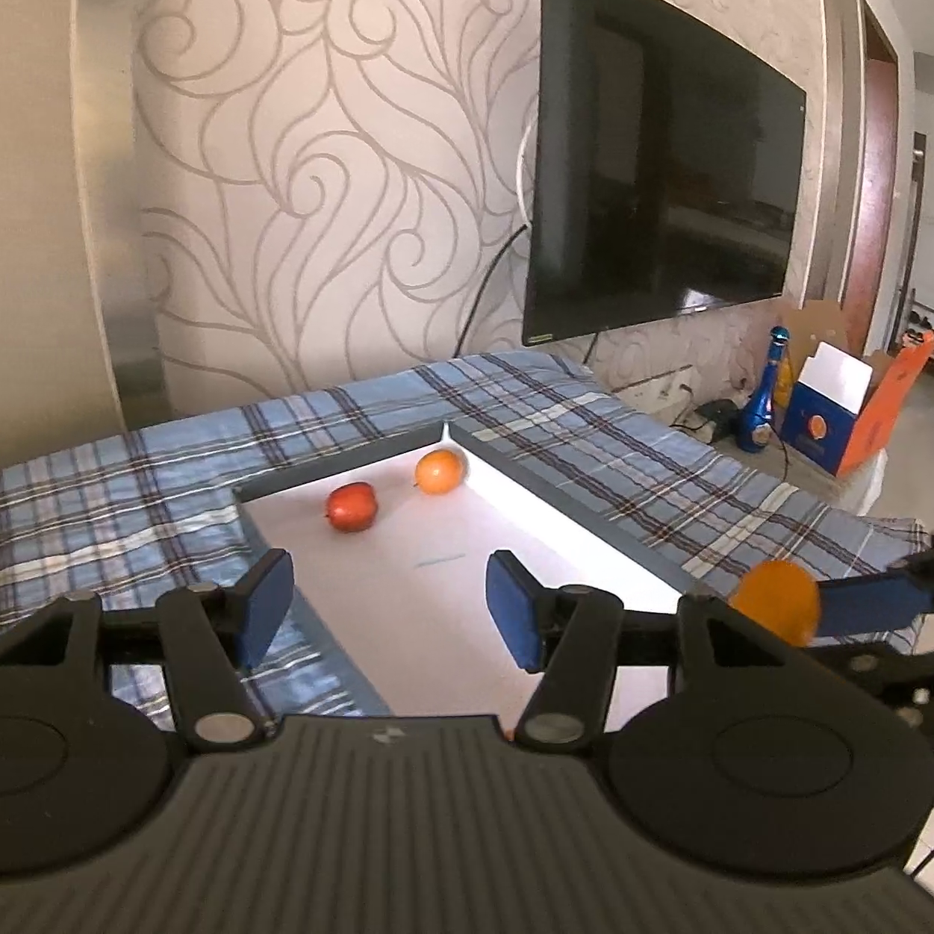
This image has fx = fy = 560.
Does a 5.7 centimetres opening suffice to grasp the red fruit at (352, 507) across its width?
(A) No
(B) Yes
B

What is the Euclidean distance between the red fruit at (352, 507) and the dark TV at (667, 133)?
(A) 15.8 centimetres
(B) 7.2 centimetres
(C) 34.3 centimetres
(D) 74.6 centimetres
D

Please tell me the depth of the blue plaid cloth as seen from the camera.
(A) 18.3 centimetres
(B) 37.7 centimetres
B

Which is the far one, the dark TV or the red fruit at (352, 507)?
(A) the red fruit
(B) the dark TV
B

